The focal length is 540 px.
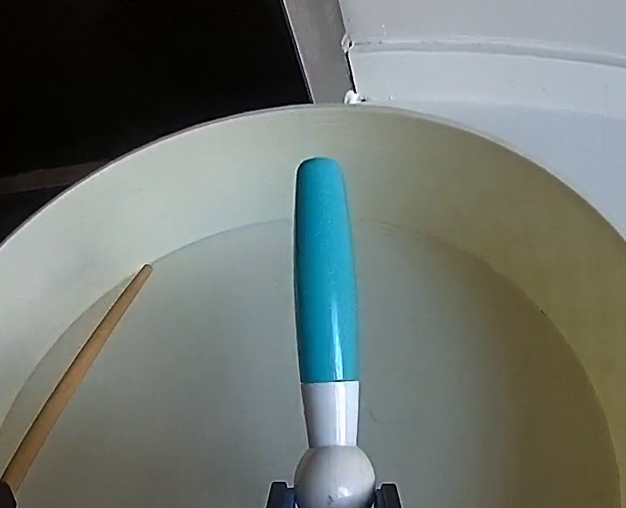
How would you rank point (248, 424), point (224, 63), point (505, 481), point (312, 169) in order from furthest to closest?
point (224, 63)
point (248, 424)
point (505, 481)
point (312, 169)

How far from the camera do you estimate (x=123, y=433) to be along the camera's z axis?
200 millimetres

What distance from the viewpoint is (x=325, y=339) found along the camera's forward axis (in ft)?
0.376

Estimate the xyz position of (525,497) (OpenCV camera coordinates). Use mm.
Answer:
(68, 75, 149)

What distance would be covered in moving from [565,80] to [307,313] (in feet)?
0.935

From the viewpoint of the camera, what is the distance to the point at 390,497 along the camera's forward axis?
0.340 feet

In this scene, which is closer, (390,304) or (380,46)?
(390,304)

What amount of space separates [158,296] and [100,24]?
18.6cm

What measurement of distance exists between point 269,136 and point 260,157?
0.012 m

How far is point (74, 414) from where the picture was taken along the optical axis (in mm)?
213

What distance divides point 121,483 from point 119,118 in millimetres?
261

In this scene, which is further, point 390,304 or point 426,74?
point 426,74

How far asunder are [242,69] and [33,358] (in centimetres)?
19.5

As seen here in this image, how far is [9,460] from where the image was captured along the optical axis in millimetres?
203

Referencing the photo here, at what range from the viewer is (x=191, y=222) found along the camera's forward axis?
0.852 feet

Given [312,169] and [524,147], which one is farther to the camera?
[524,147]

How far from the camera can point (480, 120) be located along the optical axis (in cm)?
33.2

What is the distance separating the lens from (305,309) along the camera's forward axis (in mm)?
117

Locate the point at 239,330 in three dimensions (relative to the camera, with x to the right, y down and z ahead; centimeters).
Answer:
(-3.1, 3.2, 22.1)

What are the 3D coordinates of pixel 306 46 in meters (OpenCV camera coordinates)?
(-0.004, -0.121, 0.295)

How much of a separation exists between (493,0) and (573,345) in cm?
23.2

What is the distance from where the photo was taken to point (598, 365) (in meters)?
0.163

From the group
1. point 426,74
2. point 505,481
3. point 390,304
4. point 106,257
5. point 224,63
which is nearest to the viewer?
point 505,481
